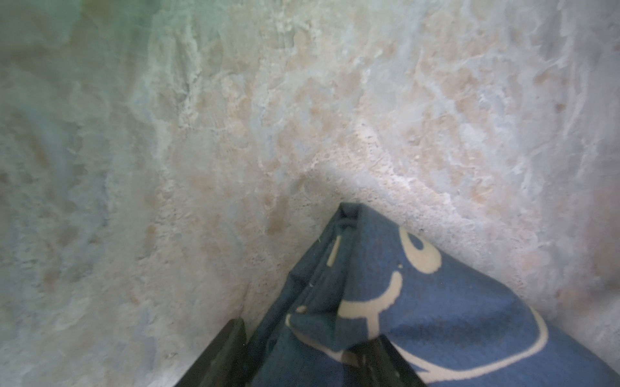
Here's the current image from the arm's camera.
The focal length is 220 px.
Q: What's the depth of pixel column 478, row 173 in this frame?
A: It's roughly 9.9 centimetres from the lens.
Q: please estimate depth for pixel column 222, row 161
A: About 8.1 centimetres from the camera.
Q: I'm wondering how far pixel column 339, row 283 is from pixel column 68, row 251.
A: I'd say 9.8 centimetres.
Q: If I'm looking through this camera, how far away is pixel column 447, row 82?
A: That's 9.1 centimetres.
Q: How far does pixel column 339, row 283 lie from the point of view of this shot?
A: Roughly 8.0 centimetres.
